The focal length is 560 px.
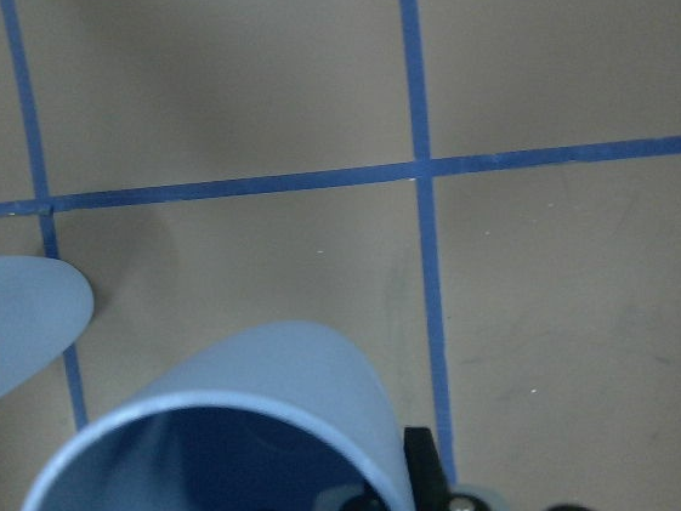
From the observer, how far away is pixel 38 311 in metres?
0.304

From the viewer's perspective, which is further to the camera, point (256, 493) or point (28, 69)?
point (28, 69)

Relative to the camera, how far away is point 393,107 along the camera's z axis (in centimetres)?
32.2

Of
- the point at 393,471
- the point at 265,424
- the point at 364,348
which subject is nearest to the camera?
the point at 393,471

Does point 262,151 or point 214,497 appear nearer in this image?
point 214,497

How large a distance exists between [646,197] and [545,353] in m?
0.106

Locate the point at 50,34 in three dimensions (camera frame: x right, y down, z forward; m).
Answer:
(-0.176, -0.135, 0.347)

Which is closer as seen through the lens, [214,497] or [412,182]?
[214,497]

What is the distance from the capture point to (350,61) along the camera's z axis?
32.2cm

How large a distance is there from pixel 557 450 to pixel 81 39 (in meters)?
0.383

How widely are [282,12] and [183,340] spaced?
210 millimetres

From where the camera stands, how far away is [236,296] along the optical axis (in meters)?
0.355

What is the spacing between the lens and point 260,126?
0.336 meters

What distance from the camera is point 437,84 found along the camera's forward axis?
1.038ft

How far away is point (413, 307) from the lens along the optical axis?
33.9 centimetres

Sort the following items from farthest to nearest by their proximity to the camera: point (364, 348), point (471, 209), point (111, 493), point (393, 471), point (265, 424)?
1. point (364, 348)
2. point (471, 209)
3. point (265, 424)
4. point (111, 493)
5. point (393, 471)

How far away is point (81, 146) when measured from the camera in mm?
355

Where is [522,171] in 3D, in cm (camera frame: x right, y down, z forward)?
(10.4, -4.8, 31.6)

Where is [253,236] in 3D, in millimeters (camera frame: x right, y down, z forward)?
(-54, -12, 347)

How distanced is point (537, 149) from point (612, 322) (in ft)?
0.361

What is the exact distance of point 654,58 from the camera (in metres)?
0.297

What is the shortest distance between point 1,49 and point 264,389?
336 mm
